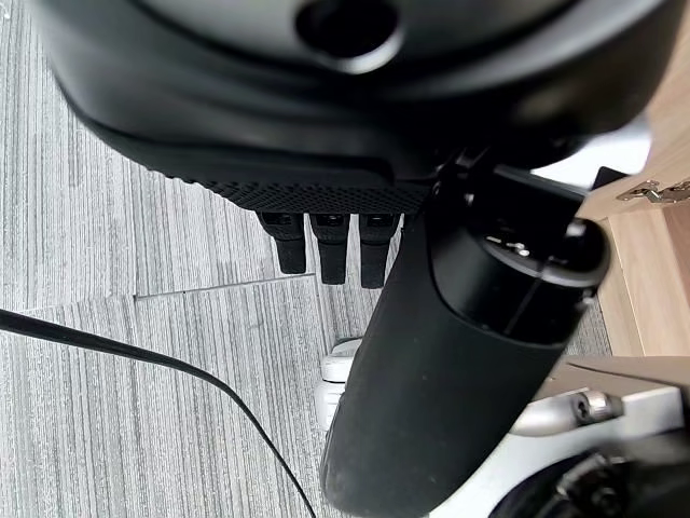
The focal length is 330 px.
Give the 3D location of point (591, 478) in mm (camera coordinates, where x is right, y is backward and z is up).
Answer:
(44, -62, -40)

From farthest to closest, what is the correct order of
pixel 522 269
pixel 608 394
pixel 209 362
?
pixel 209 362
pixel 608 394
pixel 522 269

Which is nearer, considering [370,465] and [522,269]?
[522,269]

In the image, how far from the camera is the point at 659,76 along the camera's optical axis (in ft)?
0.189

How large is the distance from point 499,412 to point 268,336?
35.2 cm

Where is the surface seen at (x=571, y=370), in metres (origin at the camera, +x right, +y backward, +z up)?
(0.073, -0.113, -0.034)

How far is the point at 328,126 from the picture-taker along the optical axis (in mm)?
52

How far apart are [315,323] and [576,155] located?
0.362 meters

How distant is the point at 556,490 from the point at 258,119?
0.090 metres

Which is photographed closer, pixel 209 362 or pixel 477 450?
pixel 477 450

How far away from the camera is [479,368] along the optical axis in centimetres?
6.4

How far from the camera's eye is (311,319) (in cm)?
39.6

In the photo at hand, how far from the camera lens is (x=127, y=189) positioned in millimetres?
401

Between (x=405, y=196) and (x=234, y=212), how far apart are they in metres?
0.387

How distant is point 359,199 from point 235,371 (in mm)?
365

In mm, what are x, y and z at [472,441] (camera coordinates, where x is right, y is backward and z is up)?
(27, -79, -41)

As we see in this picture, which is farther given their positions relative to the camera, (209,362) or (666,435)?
(209,362)

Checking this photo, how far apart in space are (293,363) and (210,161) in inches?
13.97

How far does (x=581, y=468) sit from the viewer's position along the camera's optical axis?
0.062m

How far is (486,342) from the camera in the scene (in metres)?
0.060

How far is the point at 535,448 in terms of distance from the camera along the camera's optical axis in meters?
0.066

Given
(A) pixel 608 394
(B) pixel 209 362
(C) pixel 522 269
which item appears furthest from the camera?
(B) pixel 209 362

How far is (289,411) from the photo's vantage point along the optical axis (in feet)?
1.238
